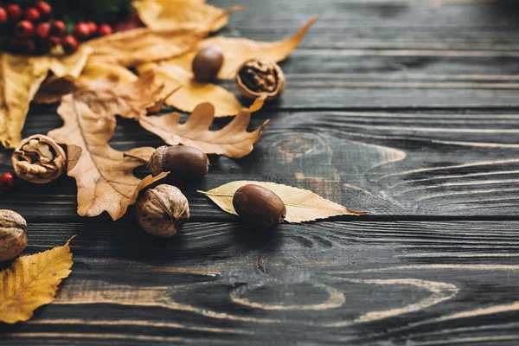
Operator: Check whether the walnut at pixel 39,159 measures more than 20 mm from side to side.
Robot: Yep.
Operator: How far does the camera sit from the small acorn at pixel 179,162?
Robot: That's 470 mm.
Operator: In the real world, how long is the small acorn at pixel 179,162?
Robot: Around 34 mm, longest side.
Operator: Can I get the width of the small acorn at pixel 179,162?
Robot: Approximately 19 mm.
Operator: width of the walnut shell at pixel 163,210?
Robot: I'd estimate 29 mm.
